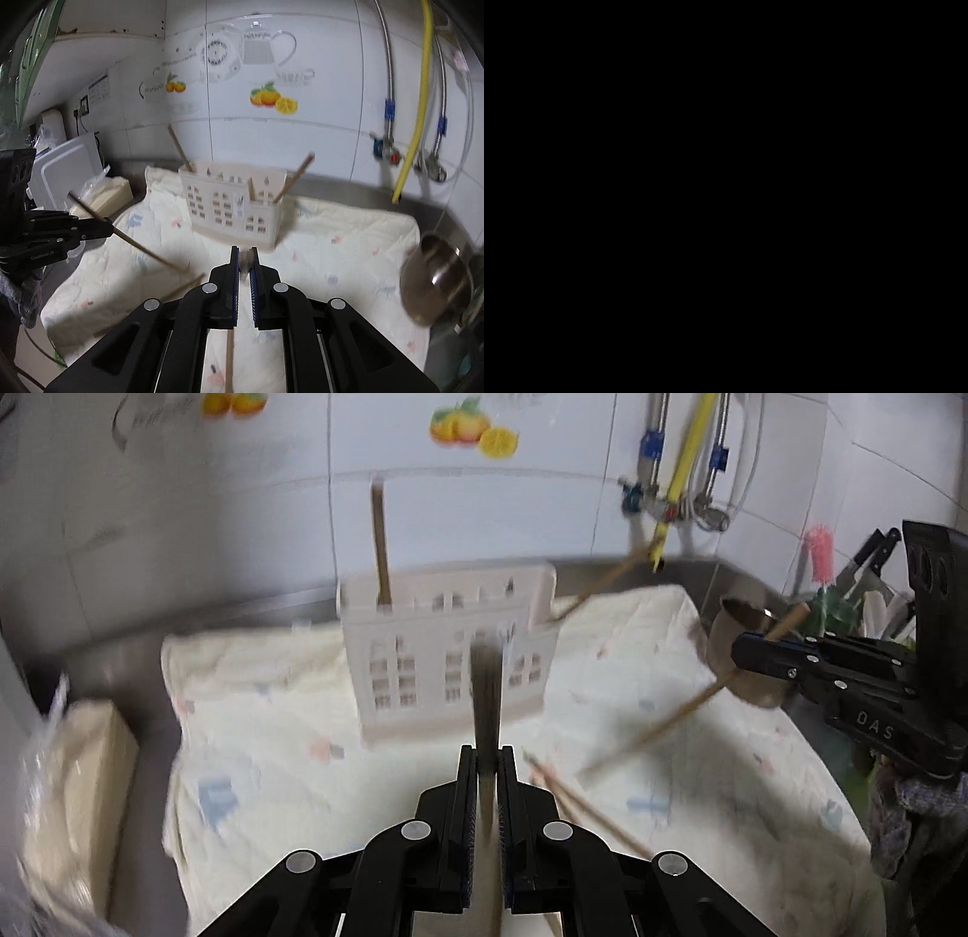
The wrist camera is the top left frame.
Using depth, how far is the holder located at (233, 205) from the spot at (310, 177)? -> 18 cm
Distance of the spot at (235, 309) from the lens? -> 7 cm
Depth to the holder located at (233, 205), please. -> 32 cm
